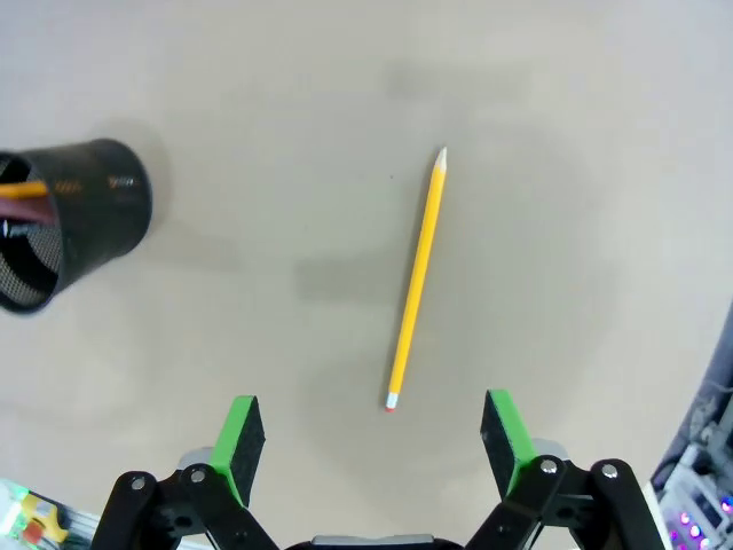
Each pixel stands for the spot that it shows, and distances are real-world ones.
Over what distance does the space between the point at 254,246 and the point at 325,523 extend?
26.0cm

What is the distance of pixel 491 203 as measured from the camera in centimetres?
24.8

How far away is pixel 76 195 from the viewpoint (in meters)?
0.163

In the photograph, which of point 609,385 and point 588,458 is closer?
point 609,385

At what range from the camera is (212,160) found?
0.234m

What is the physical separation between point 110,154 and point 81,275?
7.5 cm

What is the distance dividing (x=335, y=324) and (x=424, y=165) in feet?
0.382

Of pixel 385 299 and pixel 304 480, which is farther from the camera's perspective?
pixel 304 480

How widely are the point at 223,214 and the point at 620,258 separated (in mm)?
273

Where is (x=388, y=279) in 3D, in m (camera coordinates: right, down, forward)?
(0.014, -0.004, 0.263)

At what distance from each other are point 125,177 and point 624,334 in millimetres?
366

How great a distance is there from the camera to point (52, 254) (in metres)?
0.207

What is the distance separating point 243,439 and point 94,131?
23.2cm

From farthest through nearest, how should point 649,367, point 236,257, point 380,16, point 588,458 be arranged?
point 588,458 > point 649,367 > point 236,257 > point 380,16

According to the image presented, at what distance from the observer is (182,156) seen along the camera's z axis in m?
0.232

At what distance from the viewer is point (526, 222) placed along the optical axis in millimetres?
252

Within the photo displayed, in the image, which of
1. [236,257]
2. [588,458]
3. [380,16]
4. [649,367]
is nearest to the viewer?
[380,16]

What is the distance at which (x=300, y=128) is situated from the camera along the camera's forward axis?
0.756 feet

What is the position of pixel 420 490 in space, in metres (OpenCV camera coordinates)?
(0.047, 0.177, 0.328)

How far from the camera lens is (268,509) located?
0.333 meters

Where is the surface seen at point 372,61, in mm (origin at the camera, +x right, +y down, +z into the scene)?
(4, -131, 218)

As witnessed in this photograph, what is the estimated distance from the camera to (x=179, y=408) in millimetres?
294

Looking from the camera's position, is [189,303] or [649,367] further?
[649,367]
